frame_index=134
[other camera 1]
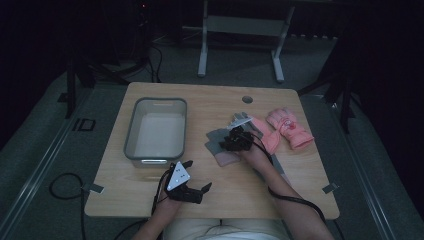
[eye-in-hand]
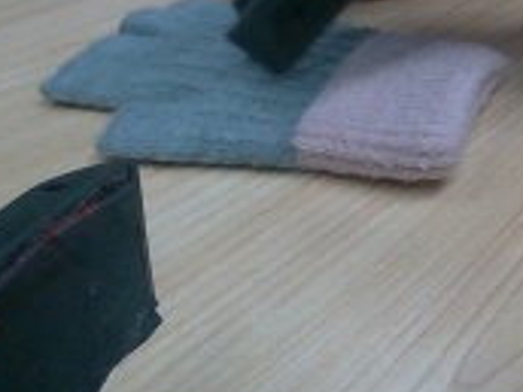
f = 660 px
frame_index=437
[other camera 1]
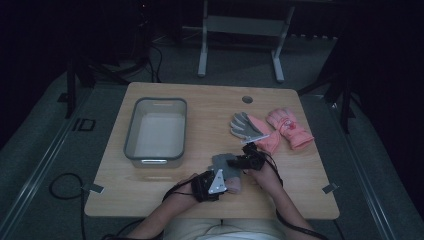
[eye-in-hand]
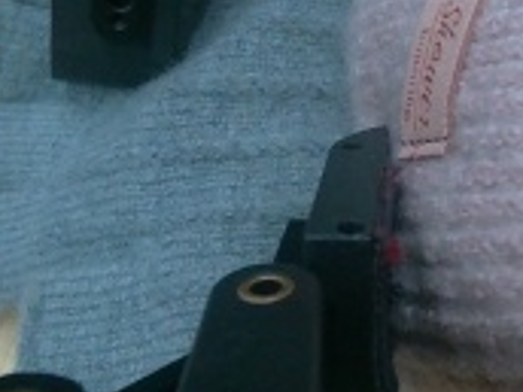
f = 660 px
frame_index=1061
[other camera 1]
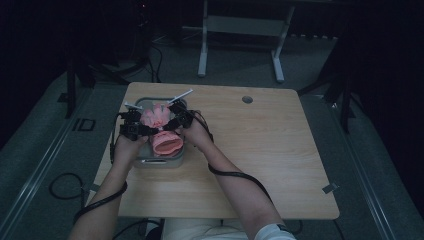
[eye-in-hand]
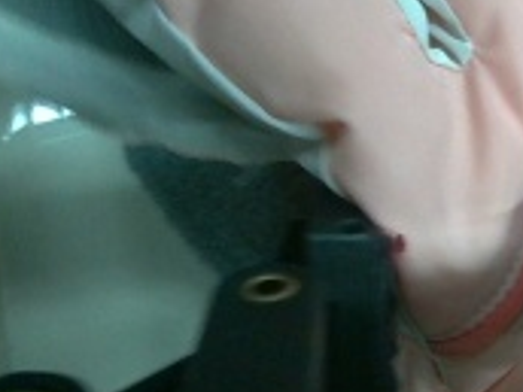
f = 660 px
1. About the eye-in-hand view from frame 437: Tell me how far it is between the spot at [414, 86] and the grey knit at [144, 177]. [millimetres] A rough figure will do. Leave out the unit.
61
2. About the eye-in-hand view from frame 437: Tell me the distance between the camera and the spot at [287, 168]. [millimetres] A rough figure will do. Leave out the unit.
121
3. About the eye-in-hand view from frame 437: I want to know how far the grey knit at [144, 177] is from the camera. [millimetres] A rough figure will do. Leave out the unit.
137
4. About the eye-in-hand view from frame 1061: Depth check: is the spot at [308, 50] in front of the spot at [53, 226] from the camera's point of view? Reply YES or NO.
YES.
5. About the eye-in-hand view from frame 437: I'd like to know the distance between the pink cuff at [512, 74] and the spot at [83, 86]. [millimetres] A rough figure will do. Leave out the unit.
109
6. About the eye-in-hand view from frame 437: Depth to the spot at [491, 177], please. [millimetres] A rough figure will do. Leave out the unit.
84
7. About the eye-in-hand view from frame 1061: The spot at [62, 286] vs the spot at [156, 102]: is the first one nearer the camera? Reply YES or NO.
NO.
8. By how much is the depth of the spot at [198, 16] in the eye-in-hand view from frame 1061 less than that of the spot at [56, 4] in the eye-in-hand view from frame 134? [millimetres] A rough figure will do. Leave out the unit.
264
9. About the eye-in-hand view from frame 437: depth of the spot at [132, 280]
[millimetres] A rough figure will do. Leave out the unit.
124
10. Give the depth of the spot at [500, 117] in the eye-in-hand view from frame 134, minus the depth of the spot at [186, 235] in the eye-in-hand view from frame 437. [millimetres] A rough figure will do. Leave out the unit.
104
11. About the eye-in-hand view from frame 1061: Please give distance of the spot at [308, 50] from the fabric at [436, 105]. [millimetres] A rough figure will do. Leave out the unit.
16
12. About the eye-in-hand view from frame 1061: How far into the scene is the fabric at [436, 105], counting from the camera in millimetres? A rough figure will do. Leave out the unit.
73
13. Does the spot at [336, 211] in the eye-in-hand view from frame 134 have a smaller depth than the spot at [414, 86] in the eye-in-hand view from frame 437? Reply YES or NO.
NO.
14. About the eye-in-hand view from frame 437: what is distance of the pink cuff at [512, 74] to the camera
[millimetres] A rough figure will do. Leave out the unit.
87
